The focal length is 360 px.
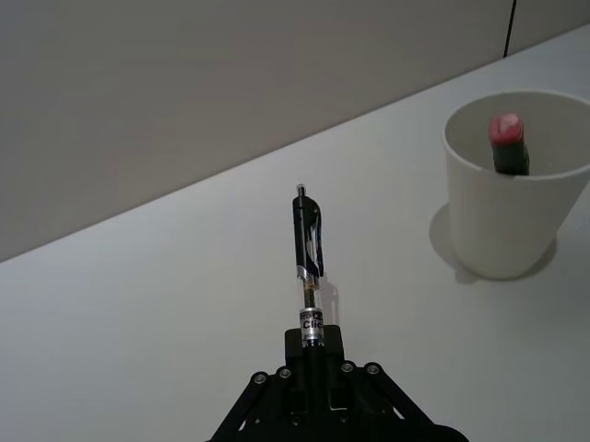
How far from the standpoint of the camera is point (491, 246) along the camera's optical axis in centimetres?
24.5

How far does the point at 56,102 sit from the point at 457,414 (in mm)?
411

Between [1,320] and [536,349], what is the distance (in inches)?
17.09

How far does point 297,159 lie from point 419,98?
16.8 cm

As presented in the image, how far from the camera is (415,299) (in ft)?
0.88

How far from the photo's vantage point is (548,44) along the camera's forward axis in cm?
45.7

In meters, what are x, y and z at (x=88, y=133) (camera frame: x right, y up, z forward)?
(-0.210, 0.084, 0.365)

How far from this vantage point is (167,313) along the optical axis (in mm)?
300

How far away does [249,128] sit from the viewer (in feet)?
1.39

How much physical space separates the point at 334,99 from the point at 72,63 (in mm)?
271

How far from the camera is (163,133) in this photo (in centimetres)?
39.4

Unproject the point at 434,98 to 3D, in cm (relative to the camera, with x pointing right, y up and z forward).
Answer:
(16.1, 13.7, 42.2)

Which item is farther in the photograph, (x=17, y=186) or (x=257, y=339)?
(x=17, y=186)

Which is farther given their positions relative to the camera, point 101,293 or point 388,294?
point 101,293

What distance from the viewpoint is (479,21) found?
1.414 feet

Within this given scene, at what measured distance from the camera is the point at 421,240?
298 millimetres

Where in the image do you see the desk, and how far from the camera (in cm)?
[139, 305], 31.1 cm

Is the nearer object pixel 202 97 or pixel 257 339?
pixel 257 339
